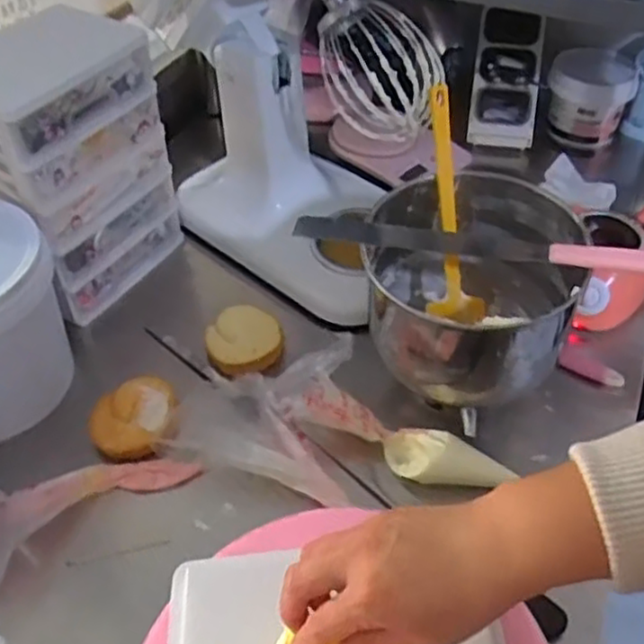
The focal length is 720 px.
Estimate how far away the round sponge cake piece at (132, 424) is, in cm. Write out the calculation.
Endpoints: (89, 419), (173, 418)
Real size ≈ 8.9 cm
Size in pixels = sqrt((173 - 89)^2 + (419 - 418)^2) = 84 px
Depth = focal length * real size / size in pixels = 720 * 8.9 / 84 = 76.3 cm
